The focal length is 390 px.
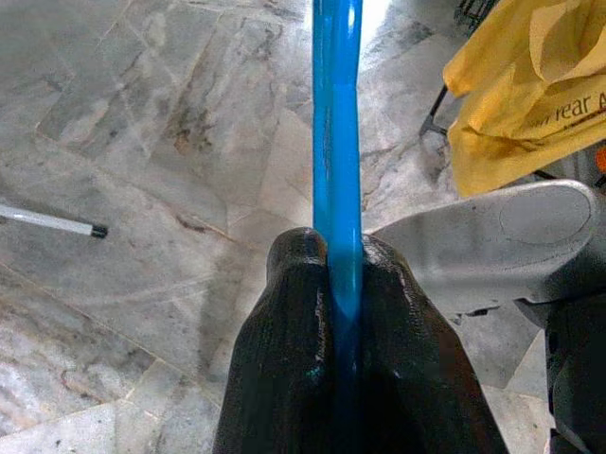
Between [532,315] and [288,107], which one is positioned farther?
[288,107]

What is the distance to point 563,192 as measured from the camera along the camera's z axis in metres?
0.264

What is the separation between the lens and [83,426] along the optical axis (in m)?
0.684

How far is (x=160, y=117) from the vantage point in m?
1.056

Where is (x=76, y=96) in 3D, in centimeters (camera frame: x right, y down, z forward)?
(-62.6, -35.6, 103.9)

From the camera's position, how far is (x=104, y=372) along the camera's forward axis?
0.729 meters

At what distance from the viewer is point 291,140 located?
1.113 metres

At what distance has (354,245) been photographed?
2.96 inches

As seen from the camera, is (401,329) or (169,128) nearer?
(401,329)

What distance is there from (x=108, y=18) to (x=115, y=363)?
1102 millimetres

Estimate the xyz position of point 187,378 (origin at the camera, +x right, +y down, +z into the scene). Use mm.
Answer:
(-232, 300, 752)

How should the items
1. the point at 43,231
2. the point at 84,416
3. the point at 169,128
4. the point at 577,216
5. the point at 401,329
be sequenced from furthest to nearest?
the point at 169,128 > the point at 43,231 > the point at 84,416 > the point at 577,216 > the point at 401,329

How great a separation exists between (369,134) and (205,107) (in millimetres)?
499

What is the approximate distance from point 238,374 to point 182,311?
2.640 ft

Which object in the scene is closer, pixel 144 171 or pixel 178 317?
pixel 178 317

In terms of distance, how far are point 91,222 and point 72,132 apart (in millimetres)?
280

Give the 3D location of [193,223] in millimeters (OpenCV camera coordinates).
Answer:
(-266, -6, 910)

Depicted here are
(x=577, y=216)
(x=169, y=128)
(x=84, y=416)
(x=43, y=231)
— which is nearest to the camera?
(x=577, y=216)

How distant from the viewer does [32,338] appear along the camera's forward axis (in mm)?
734

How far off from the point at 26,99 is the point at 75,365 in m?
0.720

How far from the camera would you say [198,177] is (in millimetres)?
978

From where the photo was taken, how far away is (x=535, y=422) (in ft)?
2.747

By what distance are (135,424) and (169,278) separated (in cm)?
28.5
